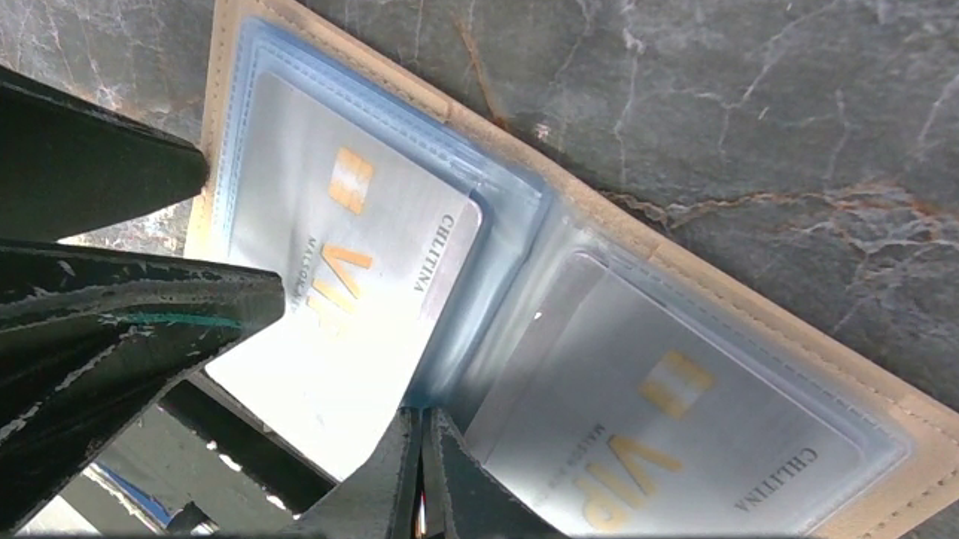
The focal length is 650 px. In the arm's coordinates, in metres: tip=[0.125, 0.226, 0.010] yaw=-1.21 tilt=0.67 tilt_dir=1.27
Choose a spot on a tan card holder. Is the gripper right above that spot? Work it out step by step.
Tan card holder: pixel (946, 459)
Where the gripper would land: (433, 411)
Gap right in the picture ≈ 0.093 m
Gap up in the picture ≈ 0.025 m (as if seen from straight overhead; perspective puts the point's pixel below the landing spot)
Picture right, in the arm's axes = (cos(yaw), sin(yaw)) = (cos(-1.21), sin(-1.21)) = (0.353, -0.936)
Picture up, in the arm's axes = (-sin(yaw), cos(yaw)) = (0.936, 0.353)
Move = gap right × picture right + gap up × picture up = 0.093 × (0.353, -0.936) + 0.025 × (0.936, 0.353) = (0.056, -0.078) m
New position = tip + move = (0.125, 0.226) + (0.056, -0.078) = (0.181, 0.148) m
Distance to move = √(0.056² + (-0.078)²) = 0.096 m
Lined up (within 0.02 m)? 0.096 ≥ 0.02, so no
